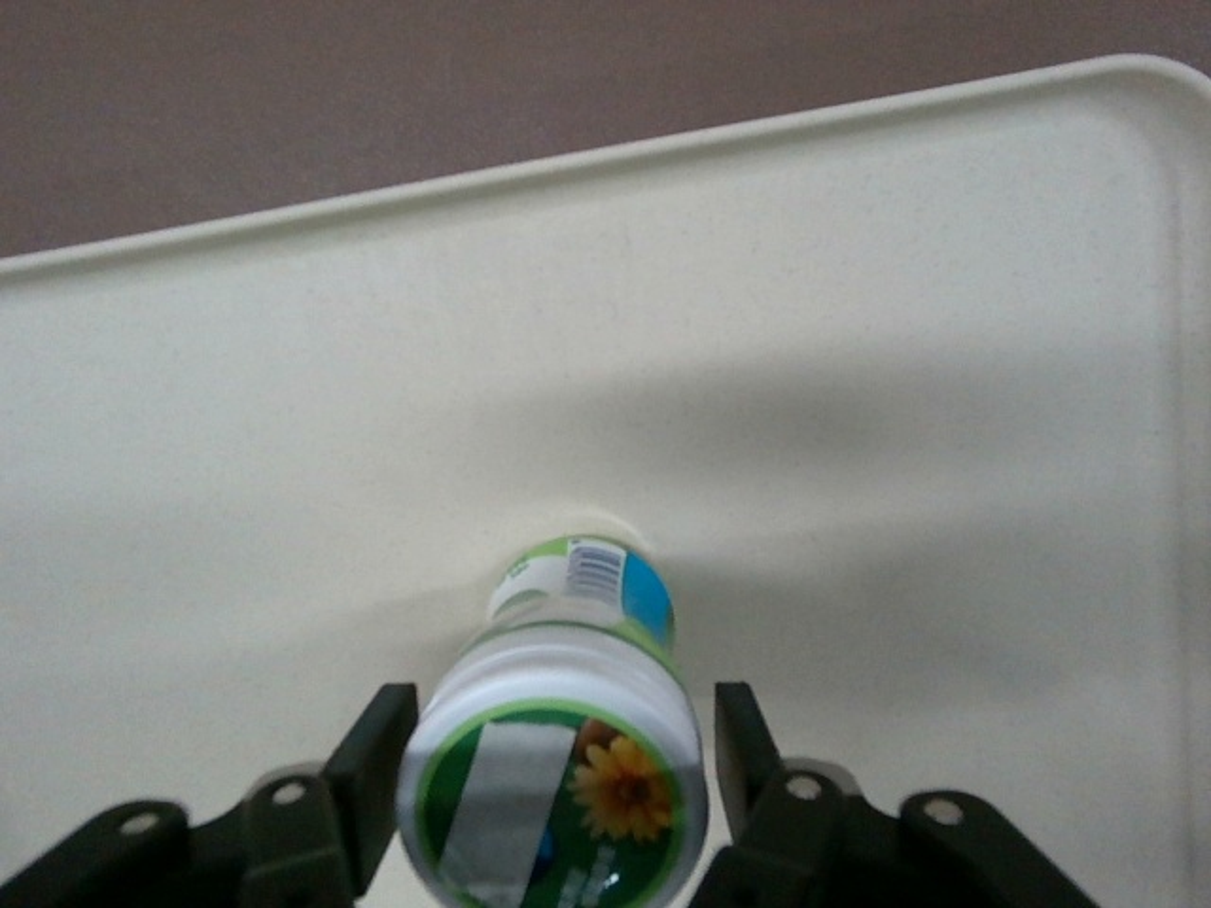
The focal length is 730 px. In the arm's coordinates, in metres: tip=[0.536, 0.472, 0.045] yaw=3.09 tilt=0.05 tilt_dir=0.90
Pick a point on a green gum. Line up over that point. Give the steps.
Green gum: at (561, 729)
Where the gripper would land: (568, 705)
Gap right in the image ≈ 0.002 m
Gap up in the image ≈ 0.014 m, after correcting for the viewing angle (in raw pixels, the point is below the landing spot)
Image right, in the arm's axes = (cos(yaw), sin(yaw)) = (cos(3.09), sin(3.09)) = (-0.999, 0.052)
Image up, in the arm's axes = (-sin(yaw), cos(yaw)) = (-0.052, -0.999)
Move = gap right · image right + gap up · image up = 0.002 · (-0.999, 0.052) + 0.014 · (-0.052, -0.999) = (-0.003, -0.014) m
Target = tip + move = (0.536, 0.472) + (-0.003, -0.014) = (0.533, 0.458) m
Distance to move = √((-0.003)² + (-0.014)²) = 0.014 m
Lined up before the move (within 0.02 m)? 0.014 < 0.02, so yes
